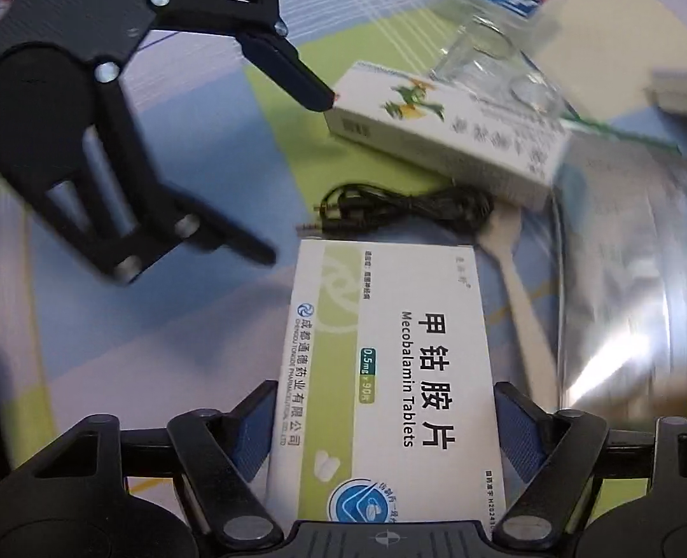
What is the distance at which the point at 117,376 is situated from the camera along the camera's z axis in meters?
0.204

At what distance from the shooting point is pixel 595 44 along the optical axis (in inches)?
9.96

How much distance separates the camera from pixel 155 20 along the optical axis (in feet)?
0.443

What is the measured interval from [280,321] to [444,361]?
0.098 meters

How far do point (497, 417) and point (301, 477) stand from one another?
0.053 meters

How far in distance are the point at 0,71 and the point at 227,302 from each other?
0.457ft

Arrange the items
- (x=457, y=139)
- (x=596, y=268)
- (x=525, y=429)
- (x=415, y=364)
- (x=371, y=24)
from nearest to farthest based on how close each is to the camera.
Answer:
(x=525, y=429), (x=415, y=364), (x=596, y=268), (x=457, y=139), (x=371, y=24)

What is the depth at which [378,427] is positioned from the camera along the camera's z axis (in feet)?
0.383

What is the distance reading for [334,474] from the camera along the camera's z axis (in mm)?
110

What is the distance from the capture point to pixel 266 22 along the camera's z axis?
0.554 ft

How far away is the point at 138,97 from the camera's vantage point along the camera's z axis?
266 millimetres

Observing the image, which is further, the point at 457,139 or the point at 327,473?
the point at 457,139

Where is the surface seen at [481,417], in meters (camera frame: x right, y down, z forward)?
(0.035, 0.036, 0.116)

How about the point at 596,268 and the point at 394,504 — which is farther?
the point at 596,268

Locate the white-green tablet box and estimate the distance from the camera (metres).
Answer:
[388,378], 0.126 metres

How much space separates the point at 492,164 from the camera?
0.653 feet

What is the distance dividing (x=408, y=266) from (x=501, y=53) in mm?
187

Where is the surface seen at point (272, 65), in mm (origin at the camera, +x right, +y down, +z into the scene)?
(-32, -91, 188)
